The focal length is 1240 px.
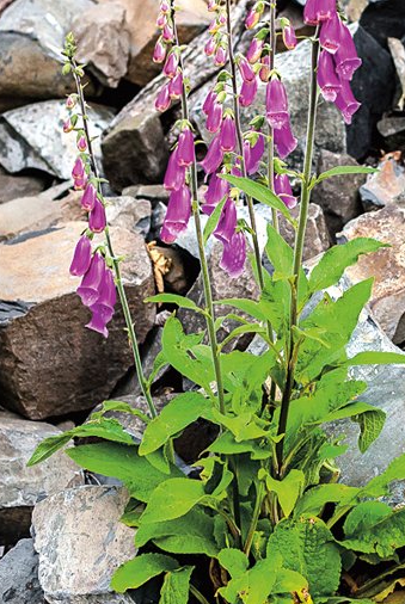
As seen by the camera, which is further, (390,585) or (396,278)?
(396,278)

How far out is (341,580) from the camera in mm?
4357

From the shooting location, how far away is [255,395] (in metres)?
4.15

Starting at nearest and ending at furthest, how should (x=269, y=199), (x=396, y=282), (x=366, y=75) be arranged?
1. (x=269, y=199)
2. (x=396, y=282)
3. (x=366, y=75)

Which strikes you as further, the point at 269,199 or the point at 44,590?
the point at 44,590

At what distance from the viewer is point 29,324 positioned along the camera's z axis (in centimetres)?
527

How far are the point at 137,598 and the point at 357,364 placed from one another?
1128mm

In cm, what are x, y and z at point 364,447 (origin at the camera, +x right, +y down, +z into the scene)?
(53, 47, 402)

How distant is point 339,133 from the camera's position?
609 centimetres

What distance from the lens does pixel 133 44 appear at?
7122 millimetres

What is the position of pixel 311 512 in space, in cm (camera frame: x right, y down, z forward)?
(36, 69, 405)

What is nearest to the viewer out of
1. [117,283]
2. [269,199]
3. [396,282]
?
[269,199]

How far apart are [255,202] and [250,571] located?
79.7 inches

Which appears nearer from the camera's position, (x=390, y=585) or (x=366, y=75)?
(x=390, y=585)

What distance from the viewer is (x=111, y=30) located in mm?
7092

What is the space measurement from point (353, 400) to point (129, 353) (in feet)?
4.22

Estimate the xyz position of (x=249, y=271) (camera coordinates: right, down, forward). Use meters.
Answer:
(0.20, -0.13, 5.25)

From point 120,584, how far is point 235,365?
2.69 feet

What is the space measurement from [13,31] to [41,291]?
258 centimetres

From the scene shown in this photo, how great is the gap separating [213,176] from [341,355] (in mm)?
735

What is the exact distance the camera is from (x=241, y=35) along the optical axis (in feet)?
20.7

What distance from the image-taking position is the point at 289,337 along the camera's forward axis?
387 cm

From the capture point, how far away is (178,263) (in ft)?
19.0
